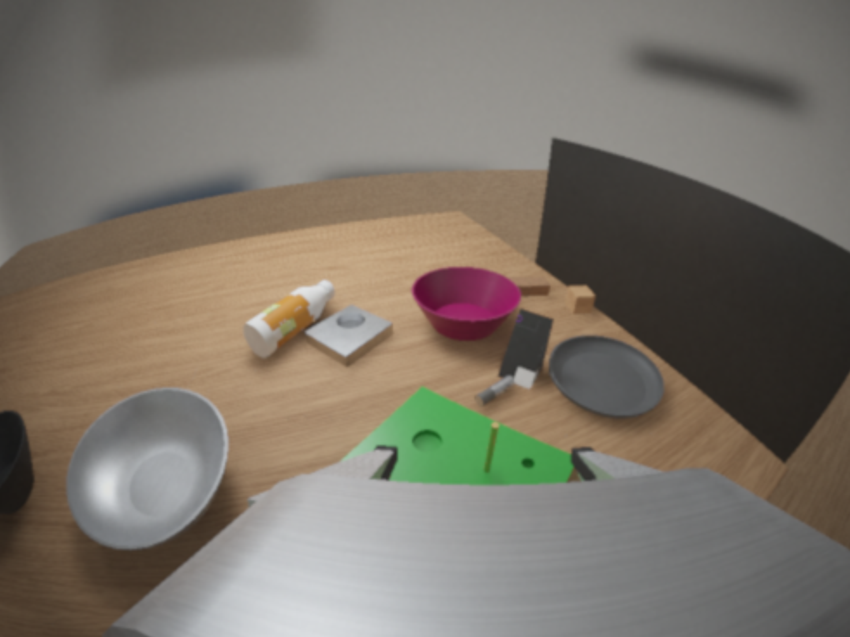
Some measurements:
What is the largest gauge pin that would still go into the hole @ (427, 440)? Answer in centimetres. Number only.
2.8

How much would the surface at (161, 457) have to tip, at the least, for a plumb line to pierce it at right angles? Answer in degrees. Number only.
1

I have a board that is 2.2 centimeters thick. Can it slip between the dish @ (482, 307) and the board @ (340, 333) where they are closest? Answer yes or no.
Yes.

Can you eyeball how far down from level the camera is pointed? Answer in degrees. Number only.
33

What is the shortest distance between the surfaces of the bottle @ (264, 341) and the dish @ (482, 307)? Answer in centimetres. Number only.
12.1

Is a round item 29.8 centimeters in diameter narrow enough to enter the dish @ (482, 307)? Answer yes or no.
No.

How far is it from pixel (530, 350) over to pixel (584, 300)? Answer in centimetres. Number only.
17.9

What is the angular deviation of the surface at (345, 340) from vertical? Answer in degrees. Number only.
90

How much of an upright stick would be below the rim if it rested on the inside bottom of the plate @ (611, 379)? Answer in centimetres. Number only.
1.5

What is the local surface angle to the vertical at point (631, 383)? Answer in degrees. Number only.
90

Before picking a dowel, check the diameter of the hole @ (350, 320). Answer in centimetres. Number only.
3.9

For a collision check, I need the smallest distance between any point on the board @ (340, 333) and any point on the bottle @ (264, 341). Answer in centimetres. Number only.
1.2

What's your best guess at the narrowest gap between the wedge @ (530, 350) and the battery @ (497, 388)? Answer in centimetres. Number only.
0.6

